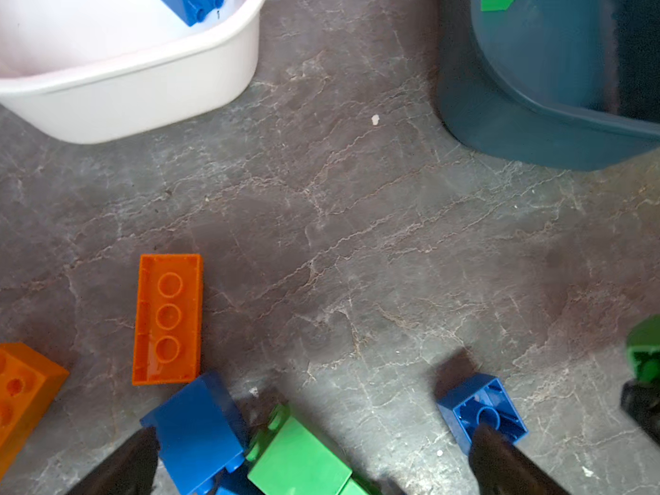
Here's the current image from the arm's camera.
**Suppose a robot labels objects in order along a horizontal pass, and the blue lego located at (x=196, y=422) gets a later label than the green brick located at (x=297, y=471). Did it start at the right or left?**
right

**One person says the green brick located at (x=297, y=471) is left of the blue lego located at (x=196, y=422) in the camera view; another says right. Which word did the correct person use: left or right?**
right

